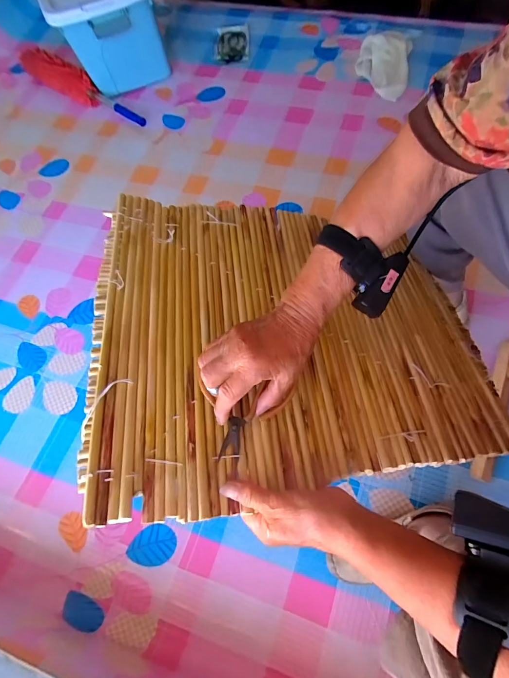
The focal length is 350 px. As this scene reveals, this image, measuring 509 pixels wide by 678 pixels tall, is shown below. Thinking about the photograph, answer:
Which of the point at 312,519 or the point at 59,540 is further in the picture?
the point at 59,540

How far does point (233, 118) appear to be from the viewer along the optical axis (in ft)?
3.37

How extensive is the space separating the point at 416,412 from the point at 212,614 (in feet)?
1.66

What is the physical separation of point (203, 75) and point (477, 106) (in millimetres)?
1095

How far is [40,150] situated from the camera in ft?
3.61

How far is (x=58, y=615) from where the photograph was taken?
603 mm

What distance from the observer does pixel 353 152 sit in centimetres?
92.2

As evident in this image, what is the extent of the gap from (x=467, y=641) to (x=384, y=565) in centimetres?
6.1

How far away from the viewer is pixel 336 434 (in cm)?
36.1

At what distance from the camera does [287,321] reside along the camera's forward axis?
34.0 cm

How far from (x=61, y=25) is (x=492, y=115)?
1.16 meters

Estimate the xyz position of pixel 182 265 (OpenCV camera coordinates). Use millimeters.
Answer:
(-90, -95, 477)

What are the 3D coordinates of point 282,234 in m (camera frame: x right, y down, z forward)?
(0.049, -0.161, 0.550)

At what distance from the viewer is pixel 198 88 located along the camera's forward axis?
3.553 ft

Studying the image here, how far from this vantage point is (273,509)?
294mm

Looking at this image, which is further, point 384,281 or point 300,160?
point 300,160

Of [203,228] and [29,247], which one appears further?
[29,247]

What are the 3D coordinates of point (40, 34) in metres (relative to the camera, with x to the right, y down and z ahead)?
(-0.659, -0.956, 1.216)

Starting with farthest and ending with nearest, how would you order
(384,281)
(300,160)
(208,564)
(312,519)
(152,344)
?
1. (300,160)
2. (208,564)
3. (152,344)
4. (384,281)
5. (312,519)

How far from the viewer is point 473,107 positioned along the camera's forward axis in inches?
9.40

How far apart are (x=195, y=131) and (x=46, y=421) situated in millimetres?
843

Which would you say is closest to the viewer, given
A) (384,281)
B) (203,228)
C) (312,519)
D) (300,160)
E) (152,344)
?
(312,519)

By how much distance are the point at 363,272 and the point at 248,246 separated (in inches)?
8.85
